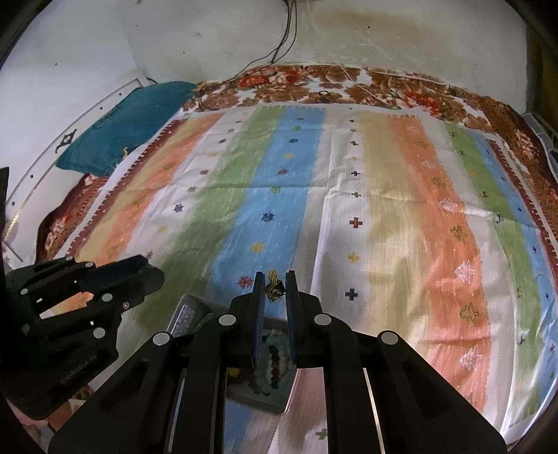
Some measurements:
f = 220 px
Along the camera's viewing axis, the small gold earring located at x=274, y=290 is 12 centimeters out.
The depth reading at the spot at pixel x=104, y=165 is 54 centimeters.
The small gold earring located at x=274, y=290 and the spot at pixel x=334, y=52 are 94 centimeters apart.
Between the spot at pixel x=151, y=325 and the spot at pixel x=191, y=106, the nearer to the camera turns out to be the spot at pixel x=151, y=325.
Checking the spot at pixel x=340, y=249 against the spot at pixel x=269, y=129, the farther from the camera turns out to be the spot at pixel x=269, y=129.
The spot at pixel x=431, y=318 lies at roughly 20 centimeters from the camera.
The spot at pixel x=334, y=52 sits 63 centimeters from the camera.
